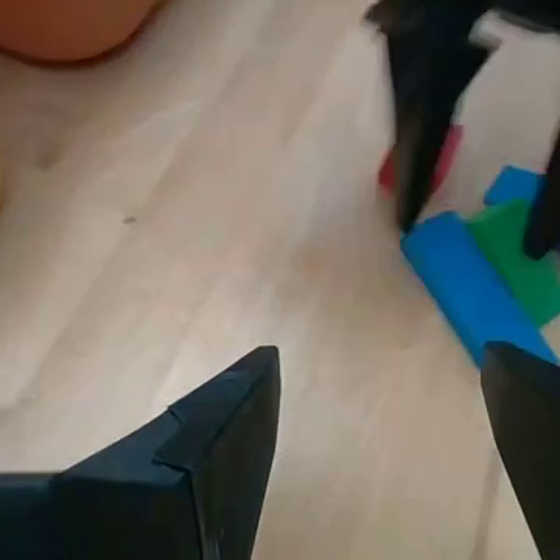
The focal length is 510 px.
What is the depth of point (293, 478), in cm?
19.9
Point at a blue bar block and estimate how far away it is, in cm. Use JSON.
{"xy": [486, 316], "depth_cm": 22.3}
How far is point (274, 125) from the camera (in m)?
0.26
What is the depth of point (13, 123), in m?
0.24
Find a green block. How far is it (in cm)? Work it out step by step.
Position in the image: (531, 277)
Edge pixels: (493, 207), (559, 313)
Span in the image = √((559 − 493)² + (313 − 207)²) = 125 px
Actual span ≈ 6.0 cm
Distance = focal length × actual span ÷ span in the image = 510 × 6.0 ÷ 125 = 24.5 cm
